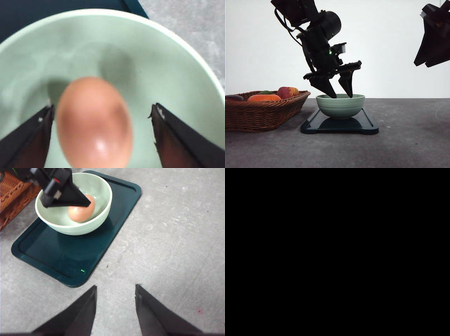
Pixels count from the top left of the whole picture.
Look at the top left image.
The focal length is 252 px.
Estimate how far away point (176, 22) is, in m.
0.208
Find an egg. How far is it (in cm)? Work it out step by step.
Location: (94, 128)
Edge pixels: (58, 138), (130, 121)
Apparent span = √((130 − 58)² + (138 − 121)²) = 74 px
Actual span ≈ 3.8 cm
Depth = focal length × actual span ÷ apparent span = 252 × 3.8 ÷ 74 = 12.9 cm
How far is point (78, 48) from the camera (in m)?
0.159
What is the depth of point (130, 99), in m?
0.176
